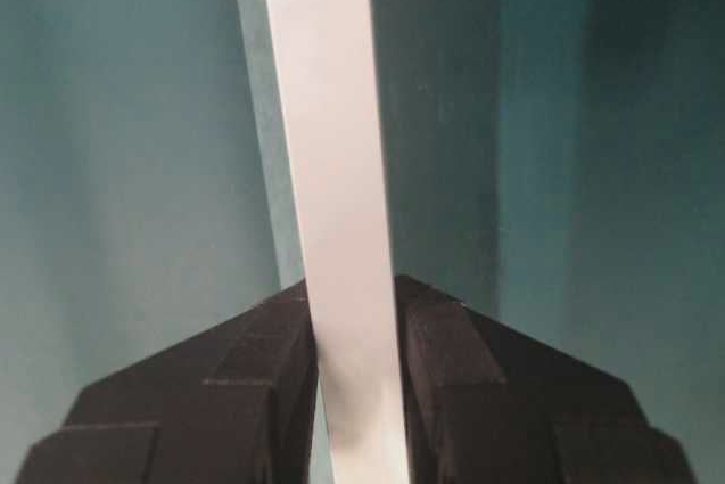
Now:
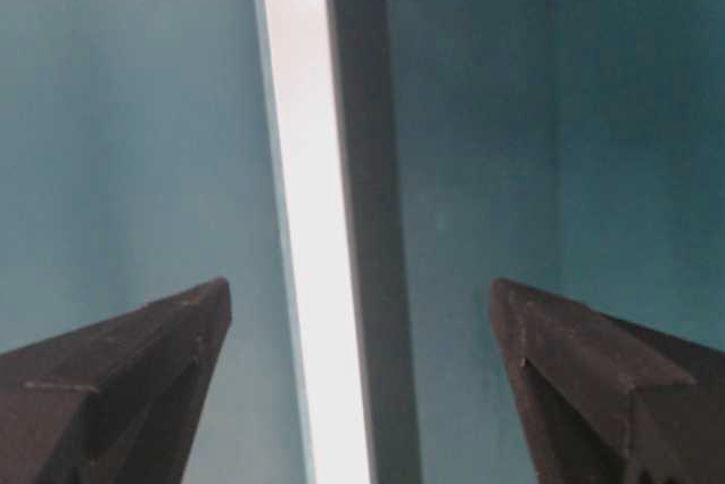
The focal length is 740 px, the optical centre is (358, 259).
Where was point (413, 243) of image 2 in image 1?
[416, 135]
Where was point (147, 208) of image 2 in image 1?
[91, 92]
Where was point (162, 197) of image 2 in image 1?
[108, 79]
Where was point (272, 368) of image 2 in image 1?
[251, 270]
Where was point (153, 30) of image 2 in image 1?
out of view
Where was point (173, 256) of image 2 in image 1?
[128, 149]
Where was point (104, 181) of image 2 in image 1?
[32, 58]
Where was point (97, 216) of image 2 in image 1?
[29, 101]
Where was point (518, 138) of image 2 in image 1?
[552, 10]
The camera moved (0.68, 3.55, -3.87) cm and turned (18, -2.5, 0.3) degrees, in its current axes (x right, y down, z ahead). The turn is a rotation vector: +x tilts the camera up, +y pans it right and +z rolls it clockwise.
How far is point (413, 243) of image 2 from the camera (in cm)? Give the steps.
Same point in image 1: (416, 135)
Lens distortion: small
With the camera's turn undone = (416, 135) rotated by (-18, 2.5, -0.3) degrees = (449, 369)
Disparity in y = 369 - 243 = 126 px
Pixels from centre = 369 - 259 = 110 px
Depth = (focal length * move down - pixels from centre * move ahead) / disparity = (740 * 3.55 - 110 * (-3.87)) / 126 = (2627 - (-425.7)) / 126 = 3052.7 / 126 = 24.2 cm
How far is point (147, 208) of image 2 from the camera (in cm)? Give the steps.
Same point in image 1: (91, 92)
Lens distortion: small
With the camera's turn undone = (91, 92) rotated by (-18, 2.5, -0.3) degrees = (132, 329)
Disparity in y = 329 - 208 = 121 px
Pixels from centre = 329 - 259 = 70 px
Depth = (focal length * move down - pixels from centre * move ahead) / disparity = (740 * 3.55 - 70 * (-3.87)) / 121 = (2627 - (-270.9)) / 121 = 2897.9 / 121 = 23.9 cm
